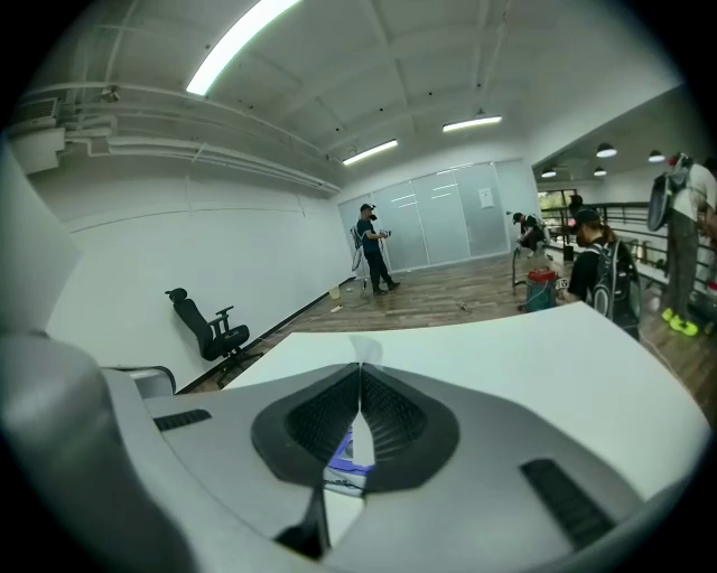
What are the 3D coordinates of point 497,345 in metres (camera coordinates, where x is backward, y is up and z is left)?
(-0.255, -0.114, -0.258)

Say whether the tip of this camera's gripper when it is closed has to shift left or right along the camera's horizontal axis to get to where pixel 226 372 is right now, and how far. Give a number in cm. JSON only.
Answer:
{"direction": "left", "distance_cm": 149.5}

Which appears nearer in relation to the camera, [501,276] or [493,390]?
[493,390]

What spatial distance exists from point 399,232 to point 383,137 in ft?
7.948

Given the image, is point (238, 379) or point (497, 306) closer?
point (238, 379)

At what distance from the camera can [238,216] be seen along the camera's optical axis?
228.5 cm

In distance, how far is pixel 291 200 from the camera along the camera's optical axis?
3.375 meters

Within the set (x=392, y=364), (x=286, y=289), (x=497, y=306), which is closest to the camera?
(x=392, y=364)

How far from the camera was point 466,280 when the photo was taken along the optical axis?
2.557m

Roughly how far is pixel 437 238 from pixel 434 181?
140.7 centimetres

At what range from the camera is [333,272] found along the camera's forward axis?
421.4cm

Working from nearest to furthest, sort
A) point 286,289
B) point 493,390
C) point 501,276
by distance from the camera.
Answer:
point 493,390
point 501,276
point 286,289

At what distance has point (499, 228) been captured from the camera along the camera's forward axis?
324.2 cm

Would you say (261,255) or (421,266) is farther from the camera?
(421,266)

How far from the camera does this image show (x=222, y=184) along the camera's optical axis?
6.655 ft

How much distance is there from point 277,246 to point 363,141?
126.27 inches

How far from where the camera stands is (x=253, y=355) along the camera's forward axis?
172.9 cm

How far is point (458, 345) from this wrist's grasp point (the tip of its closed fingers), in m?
0.287

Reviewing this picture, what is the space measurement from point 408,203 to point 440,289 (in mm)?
2538

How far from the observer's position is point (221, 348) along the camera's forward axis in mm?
1406

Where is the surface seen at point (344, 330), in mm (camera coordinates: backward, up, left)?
(-2059, -577, 195)

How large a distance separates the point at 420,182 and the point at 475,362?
4.485 metres

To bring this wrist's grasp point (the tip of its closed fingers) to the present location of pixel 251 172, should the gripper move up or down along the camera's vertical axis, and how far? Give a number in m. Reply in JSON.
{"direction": "up", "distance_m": 2.164}

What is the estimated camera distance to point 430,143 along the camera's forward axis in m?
3.245

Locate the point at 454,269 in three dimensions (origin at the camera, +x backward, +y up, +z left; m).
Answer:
(-3.384, 0.334, -2.040)

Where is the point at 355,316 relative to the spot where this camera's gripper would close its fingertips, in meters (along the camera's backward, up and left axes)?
(-2.300, -0.404, 0.057)

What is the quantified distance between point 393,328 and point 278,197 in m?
3.313
